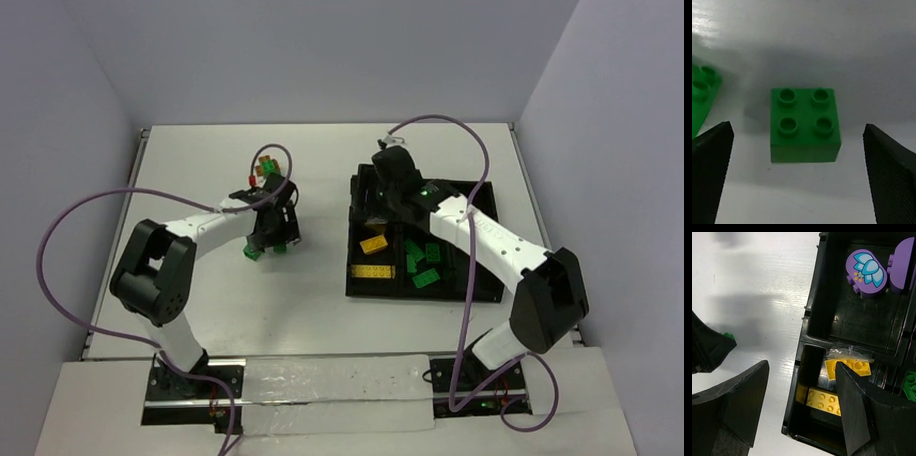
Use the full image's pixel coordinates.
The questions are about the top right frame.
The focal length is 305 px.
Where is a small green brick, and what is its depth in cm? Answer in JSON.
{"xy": [805, 124], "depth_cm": 13.7}
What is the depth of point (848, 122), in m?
0.169
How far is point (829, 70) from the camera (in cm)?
15.4
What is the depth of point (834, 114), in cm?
14.1
